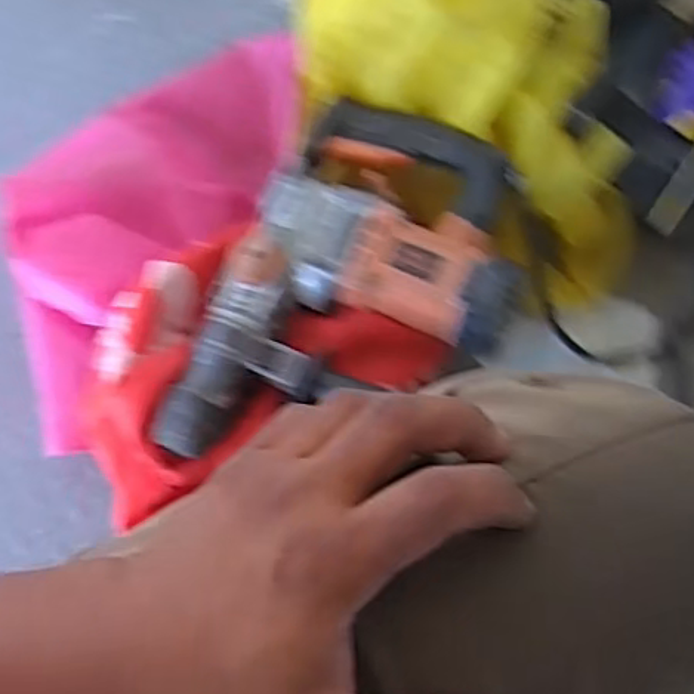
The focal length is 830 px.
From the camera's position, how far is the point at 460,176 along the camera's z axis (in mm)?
681

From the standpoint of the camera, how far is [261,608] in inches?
10.73

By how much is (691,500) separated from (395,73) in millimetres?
477

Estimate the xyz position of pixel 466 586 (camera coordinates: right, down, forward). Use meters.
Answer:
(0.042, 0.083, 0.296)

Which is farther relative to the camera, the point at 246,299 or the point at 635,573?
the point at 246,299

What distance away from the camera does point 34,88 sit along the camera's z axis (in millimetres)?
804

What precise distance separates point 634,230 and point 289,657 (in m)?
0.545

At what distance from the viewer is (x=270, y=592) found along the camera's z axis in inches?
10.77

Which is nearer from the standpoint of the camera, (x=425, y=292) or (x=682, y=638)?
(x=682, y=638)

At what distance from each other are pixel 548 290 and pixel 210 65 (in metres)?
0.384

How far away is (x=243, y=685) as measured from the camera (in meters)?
0.272

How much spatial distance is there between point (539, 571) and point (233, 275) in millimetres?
407

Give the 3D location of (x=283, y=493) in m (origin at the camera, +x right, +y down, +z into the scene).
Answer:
(-0.022, 0.051, 0.293)

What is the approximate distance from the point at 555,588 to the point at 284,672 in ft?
0.326

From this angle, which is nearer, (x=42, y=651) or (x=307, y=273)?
(x=42, y=651)

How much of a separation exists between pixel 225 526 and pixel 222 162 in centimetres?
50.0

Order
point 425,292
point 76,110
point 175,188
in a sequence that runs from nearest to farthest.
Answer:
point 425,292 → point 175,188 → point 76,110

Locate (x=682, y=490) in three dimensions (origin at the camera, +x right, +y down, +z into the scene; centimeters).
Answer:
(12.4, 5.2, 30.9)

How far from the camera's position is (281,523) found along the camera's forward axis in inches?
11.20

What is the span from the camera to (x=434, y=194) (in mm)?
686

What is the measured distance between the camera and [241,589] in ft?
0.906

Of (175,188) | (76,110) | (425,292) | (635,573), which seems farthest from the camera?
(76,110)

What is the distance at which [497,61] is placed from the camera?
645 mm
